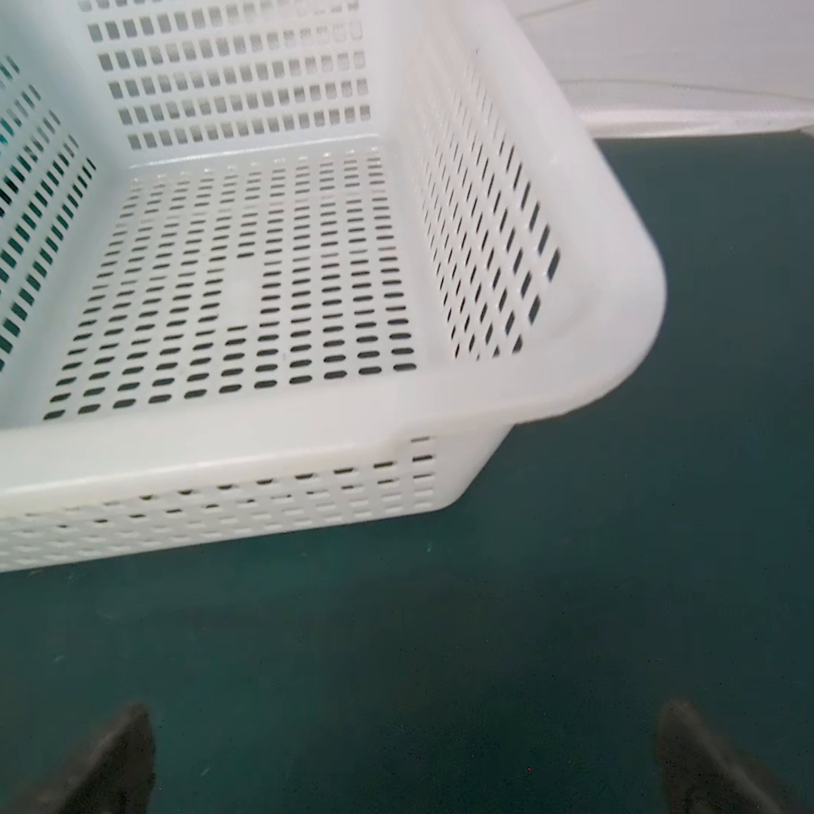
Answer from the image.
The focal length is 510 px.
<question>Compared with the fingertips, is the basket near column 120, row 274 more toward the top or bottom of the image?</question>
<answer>top</answer>
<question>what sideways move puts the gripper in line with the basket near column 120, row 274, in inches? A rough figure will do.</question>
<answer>left by 6</answer>
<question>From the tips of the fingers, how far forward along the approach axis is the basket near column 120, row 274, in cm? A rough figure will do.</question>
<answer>23</answer>
